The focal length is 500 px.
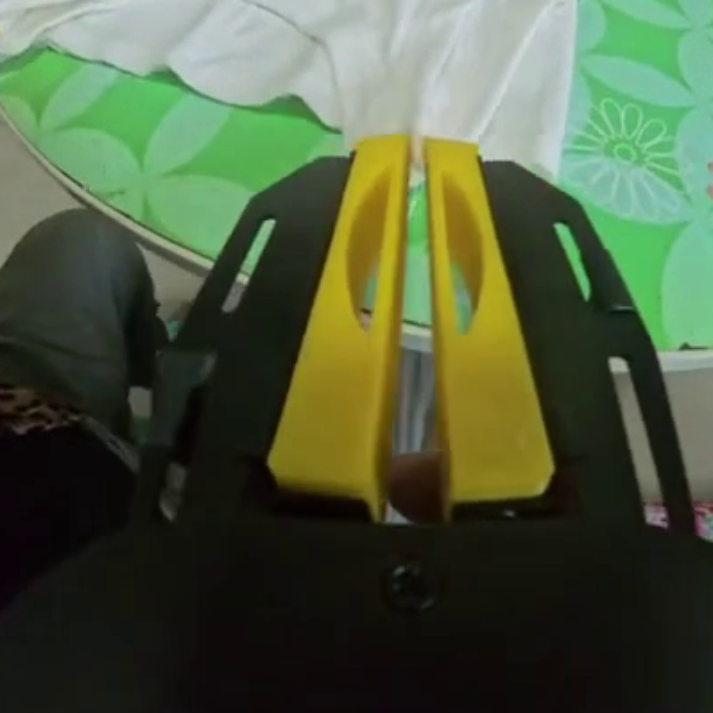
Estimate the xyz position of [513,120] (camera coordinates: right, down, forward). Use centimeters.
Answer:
(6.8, -10.1, 19.5)

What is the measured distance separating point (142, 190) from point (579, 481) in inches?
8.03

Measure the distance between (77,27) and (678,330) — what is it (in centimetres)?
35.7

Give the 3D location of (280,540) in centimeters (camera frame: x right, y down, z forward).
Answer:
(-0.9, 2.2, 5.8)

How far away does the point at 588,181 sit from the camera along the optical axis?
19.0 centimetres

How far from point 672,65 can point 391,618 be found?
0.971 feet

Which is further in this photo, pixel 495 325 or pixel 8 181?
pixel 8 181

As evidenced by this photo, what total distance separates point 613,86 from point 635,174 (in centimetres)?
5.7

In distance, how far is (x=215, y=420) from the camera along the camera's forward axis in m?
0.074

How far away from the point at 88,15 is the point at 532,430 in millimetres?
334

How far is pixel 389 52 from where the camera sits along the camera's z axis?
0.208m

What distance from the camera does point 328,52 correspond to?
211 mm

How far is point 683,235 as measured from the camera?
0.180m

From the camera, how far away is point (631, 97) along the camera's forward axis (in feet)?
0.666

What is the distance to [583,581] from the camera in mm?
52

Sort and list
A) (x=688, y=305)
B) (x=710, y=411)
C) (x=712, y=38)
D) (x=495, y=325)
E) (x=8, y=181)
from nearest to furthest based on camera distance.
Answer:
(x=495, y=325) → (x=688, y=305) → (x=712, y=38) → (x=710, y=411) → (x=8, y=181)

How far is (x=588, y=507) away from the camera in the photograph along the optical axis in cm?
6.2

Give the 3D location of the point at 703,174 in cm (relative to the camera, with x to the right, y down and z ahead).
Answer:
(16.2, -7.7, 18.8)

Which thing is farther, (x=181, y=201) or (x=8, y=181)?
(x=8, y=181)

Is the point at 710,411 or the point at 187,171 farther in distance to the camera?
the point at 710,411

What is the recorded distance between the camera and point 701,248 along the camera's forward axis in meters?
0.178

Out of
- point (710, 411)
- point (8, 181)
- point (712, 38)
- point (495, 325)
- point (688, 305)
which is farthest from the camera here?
point (8, 181)

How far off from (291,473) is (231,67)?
0.719ft
